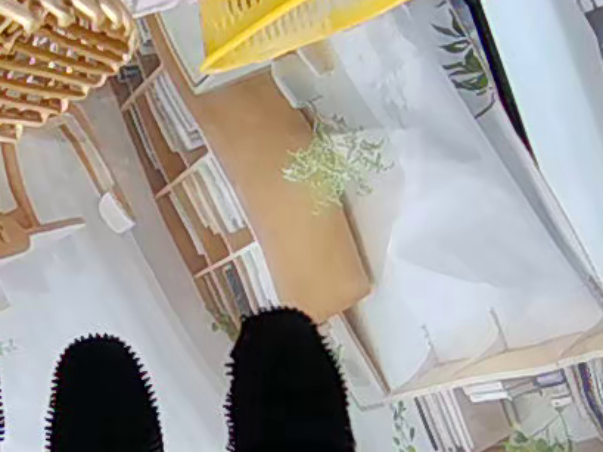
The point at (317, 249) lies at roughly 44.1 inches from the camera.
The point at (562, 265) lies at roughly 52.9 inches from the camera.
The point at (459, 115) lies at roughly 50.7 inches from the camera.
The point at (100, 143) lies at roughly 37.0 inches from the camera.
